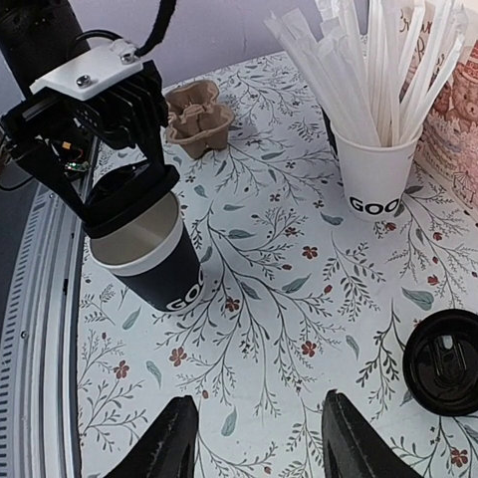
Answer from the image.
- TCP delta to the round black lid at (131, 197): 8.4 cm to the left, 1.7 cm up, 15.1 cm forward
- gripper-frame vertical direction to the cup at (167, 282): down
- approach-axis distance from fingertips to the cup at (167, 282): 17.6 cm
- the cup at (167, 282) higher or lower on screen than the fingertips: higher
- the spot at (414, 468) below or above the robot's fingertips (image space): below
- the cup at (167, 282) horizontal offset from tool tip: 7.3 cm to the left
